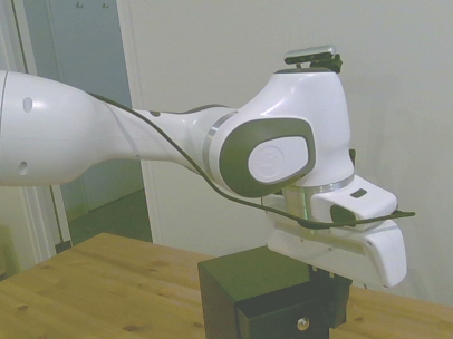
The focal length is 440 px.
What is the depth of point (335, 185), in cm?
50.0
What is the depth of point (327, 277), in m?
0.570
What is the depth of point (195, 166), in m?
0.544
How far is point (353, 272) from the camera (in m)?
0.521
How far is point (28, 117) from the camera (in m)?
0.373
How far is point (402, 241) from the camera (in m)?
0.486
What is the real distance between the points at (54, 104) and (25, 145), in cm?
4.4
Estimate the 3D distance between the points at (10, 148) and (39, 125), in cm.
3.1
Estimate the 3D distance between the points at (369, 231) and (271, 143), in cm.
14.7
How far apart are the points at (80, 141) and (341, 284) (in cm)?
38.1
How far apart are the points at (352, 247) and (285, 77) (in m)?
0.211
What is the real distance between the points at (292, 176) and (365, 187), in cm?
10.5
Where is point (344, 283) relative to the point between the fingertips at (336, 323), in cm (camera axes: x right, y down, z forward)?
-0.4, -6.3, -3.7
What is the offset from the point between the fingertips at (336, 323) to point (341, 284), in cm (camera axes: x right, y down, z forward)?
-0.8, -6.2, -3.9
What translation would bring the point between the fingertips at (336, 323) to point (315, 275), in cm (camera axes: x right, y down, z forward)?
-3.3, -6.9, -1.4
